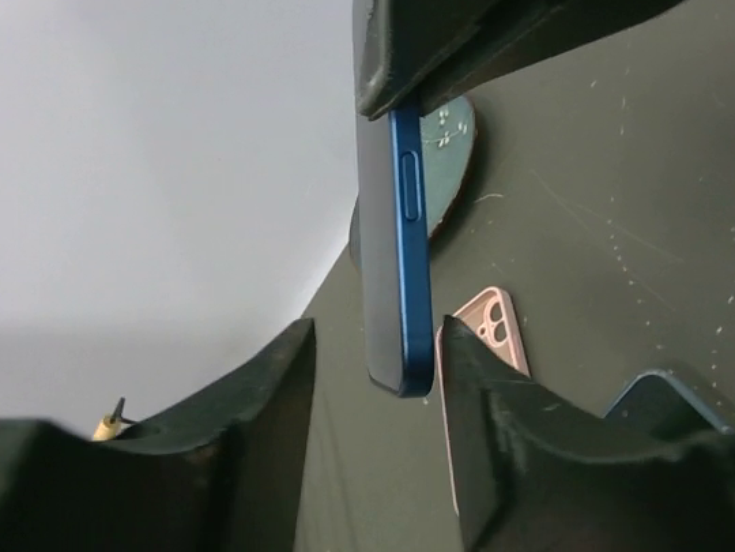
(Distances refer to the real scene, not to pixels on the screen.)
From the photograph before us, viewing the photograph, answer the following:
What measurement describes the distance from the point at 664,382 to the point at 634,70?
0.225 metres

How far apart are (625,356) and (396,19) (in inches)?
10.43

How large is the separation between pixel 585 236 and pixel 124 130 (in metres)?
0.500

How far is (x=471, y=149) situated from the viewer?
47.2cm

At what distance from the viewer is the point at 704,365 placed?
0.835 feet

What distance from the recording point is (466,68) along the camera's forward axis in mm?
110

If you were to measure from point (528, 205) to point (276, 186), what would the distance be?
352mm

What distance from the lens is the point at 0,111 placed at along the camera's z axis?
554mm

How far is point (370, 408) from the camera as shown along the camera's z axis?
501 mm

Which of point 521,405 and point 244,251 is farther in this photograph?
point 244,251

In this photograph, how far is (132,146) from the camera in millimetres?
601

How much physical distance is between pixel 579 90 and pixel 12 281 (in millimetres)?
674

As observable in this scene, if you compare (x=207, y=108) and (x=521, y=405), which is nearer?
(x=521, y=405)

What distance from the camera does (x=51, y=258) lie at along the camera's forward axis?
654 mm

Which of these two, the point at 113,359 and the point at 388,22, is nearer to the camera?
the point at 388,22

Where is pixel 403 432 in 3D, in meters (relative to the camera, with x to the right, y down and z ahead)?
(0.030, 0.129, 0.442)

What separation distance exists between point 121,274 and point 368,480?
427mm

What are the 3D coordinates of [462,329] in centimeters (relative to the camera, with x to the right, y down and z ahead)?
(2.3, 1.3, 13.1)

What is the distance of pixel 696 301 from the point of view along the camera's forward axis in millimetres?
269

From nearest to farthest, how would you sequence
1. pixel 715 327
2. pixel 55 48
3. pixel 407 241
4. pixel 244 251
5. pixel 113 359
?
pixel 407 241, pixel 715 327, pixel 55 48, pixel 244 251, pixel 113 359

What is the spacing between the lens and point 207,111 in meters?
0.596

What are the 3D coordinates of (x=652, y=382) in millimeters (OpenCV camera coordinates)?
(142, 53, 263)

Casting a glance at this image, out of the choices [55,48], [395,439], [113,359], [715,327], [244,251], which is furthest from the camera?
[113,359]
